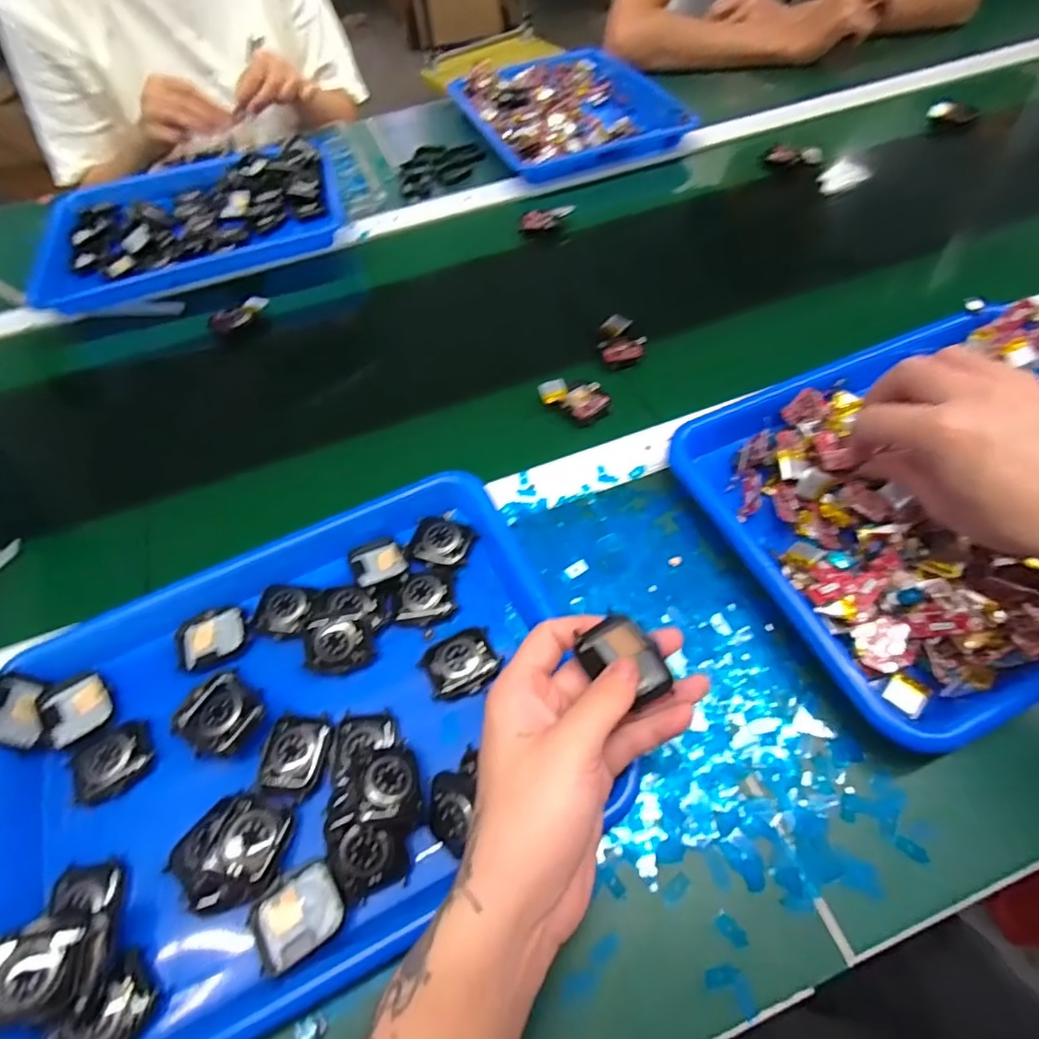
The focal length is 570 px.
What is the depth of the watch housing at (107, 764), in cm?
33.6
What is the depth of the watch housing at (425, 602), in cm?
37.3
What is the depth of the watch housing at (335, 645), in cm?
35.7
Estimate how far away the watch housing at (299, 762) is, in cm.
32.6
